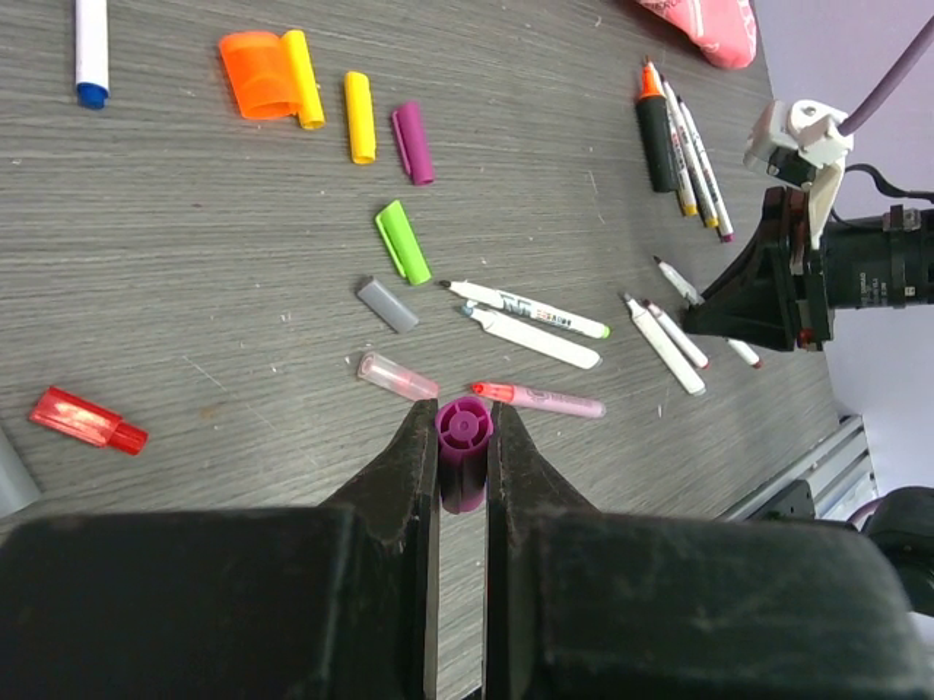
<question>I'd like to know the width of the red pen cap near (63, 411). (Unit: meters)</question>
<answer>0.012 meters</answer>
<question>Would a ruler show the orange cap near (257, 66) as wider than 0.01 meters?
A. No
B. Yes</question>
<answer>B</answer>
